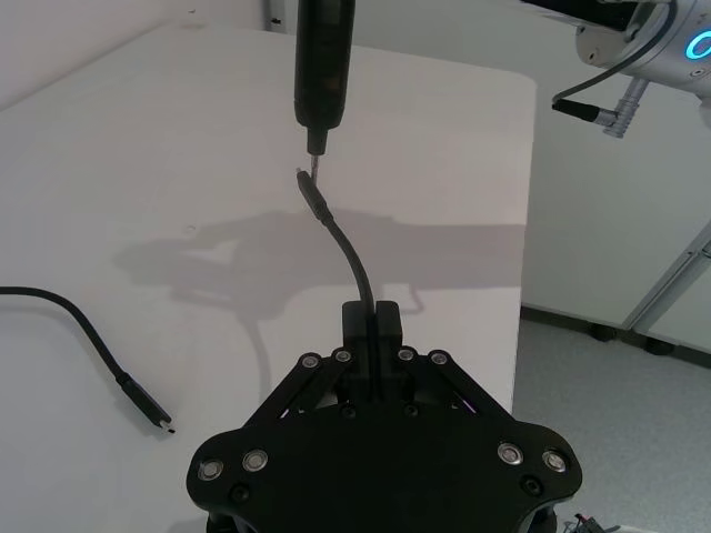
In this image, the depth of the spot at pixel (640, 506) is roughly 104.6 centimetres.
In this image, the depth of the spot at pixel (170, 50) is roughly 56.1 centimetres.
In this image, the depth of the spot at pixel (518, 502) is roughly 9.3 centimetres.
In this image, the depth of the spot at pixel (322, 42) is roughly 20.1 centimetres.
In this image, the depth of the spot at pixel (278, 71) is roughly 52.1 centimetres.
